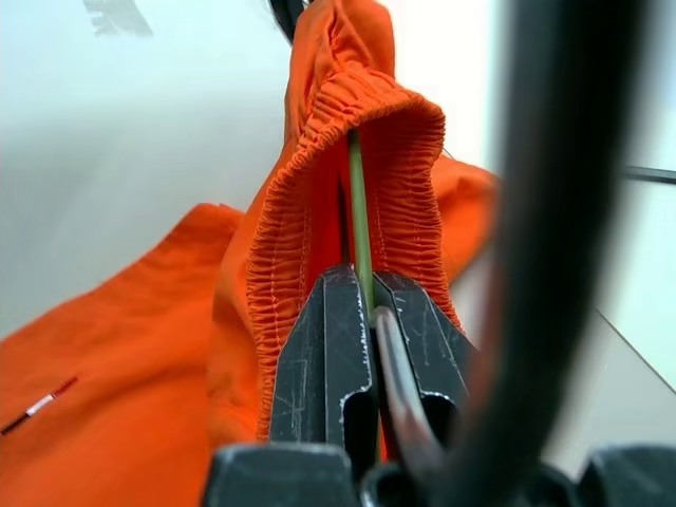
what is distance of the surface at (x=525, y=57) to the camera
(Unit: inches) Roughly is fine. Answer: Roughly 3 in.
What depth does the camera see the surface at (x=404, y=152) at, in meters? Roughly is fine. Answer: Roughly 0.12 m.
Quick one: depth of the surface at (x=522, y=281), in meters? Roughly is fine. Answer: Roughly 0.08 m.
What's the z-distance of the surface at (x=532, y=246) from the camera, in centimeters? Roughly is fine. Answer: Roughly 8 cm.
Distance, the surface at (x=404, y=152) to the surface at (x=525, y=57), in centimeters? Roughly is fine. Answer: Roughly 5 cm.
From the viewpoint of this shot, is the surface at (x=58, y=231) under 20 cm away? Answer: Nope.
